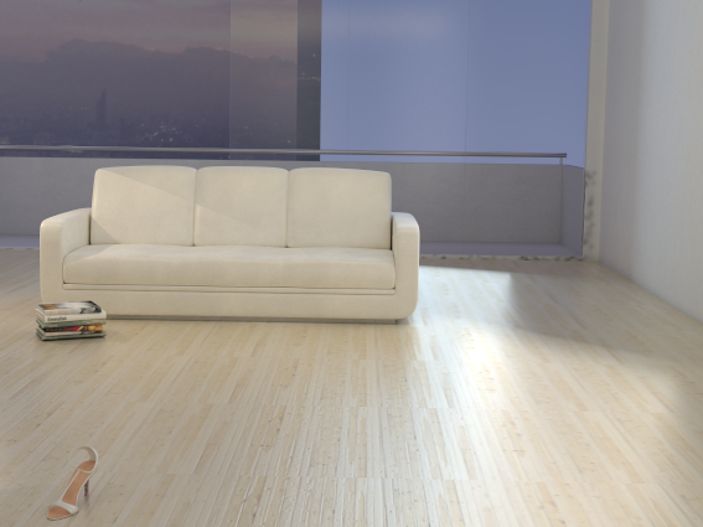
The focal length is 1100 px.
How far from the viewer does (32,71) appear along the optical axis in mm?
13652

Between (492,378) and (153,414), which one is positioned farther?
(492,378)

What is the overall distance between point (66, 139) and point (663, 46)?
8.79 meters

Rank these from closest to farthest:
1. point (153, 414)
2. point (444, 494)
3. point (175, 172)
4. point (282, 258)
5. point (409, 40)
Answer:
point (444, 494), point (153, 414), point (282, 258), point (175, 172), point (409, 40)

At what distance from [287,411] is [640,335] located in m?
2.52

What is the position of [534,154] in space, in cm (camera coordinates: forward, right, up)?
(928, 155, 92)

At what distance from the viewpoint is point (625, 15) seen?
849 centimetres

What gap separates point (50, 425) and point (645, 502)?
7.05 ft

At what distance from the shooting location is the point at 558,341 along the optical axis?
586cm

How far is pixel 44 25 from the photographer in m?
13.7

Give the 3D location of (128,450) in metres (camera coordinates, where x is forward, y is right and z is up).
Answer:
(3.81, -0.77, -0.65)

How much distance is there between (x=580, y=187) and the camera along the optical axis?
9318 millimetres

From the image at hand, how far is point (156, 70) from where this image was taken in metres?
14.7

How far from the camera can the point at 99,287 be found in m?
6.26

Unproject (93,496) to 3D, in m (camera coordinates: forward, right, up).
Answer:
(3.34, -0.78, -0.71)

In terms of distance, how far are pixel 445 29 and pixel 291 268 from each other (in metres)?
3.71

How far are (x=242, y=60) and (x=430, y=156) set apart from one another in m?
1.78

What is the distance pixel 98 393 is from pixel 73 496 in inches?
53.3

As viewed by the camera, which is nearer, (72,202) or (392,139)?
(392,139)

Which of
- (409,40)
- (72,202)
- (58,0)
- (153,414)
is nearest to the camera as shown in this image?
(153,414)

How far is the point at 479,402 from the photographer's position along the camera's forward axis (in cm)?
456

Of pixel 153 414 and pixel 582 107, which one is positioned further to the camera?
pixel 582 107

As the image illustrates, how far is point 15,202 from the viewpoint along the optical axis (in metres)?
10.5
